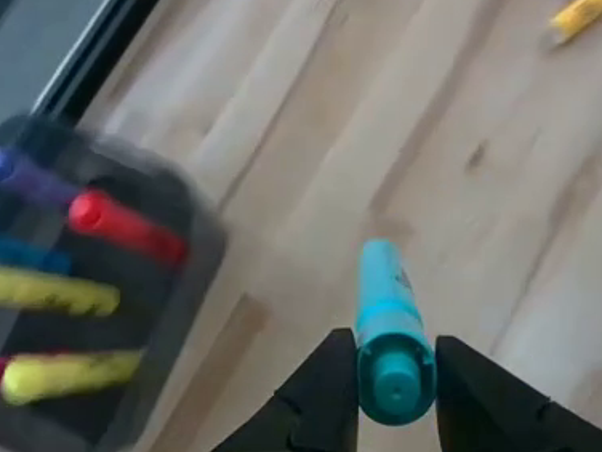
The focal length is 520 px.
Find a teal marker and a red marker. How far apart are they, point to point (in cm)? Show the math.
Teal marker: at (394, 350), depth: about 10.1 cm
Red marker: at (103, 220), depth: about 25.3 cm
Offset across the image: about 13.7 cm
Depth offset = 25.3 - 10.1 = 15.2 cm
Straight-line distance = sqrt(offset across the image^2 + depth offset^2) = sqrt(13.7^2 + 15.2^2) = 20.5 cm
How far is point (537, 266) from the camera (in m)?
0.34
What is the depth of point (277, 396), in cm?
7.6
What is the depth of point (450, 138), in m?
0.36
